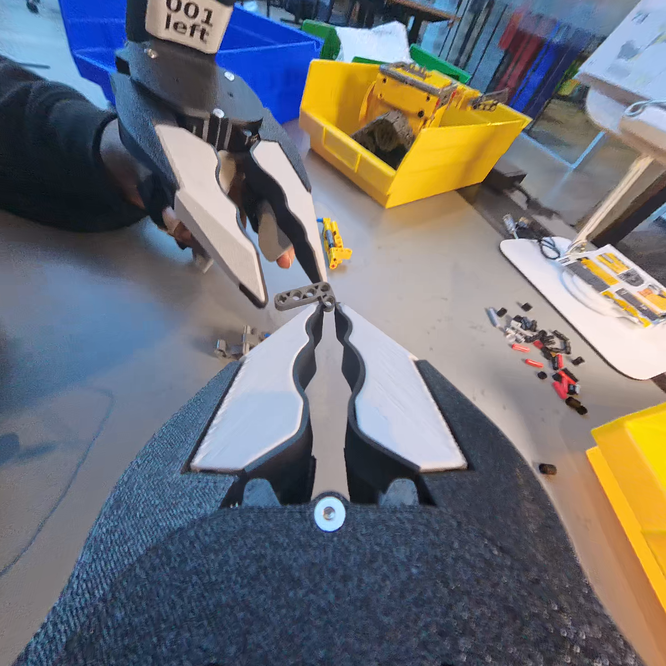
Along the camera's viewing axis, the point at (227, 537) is 0.05 metres out.
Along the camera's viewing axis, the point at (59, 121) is 0.21 metres out.
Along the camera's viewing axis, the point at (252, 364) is 0.09 metres out.
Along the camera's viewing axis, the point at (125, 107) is 0.13 metres out.
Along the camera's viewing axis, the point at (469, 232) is 0.40 metres out.
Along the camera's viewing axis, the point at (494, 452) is 0.07 metres out.
